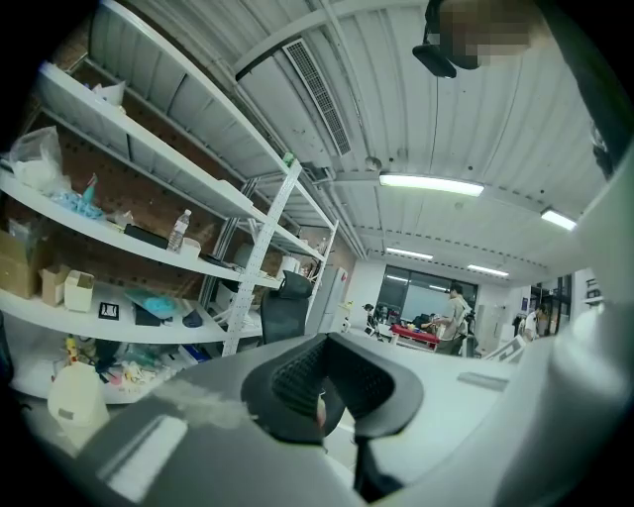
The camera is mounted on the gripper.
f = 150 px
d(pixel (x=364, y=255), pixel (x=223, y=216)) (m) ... 4.02
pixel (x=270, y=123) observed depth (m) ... 1.24
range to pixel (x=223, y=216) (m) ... 1.20
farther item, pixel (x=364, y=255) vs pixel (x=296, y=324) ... pixel (x=364, y=255)
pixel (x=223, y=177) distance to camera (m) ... 1.14
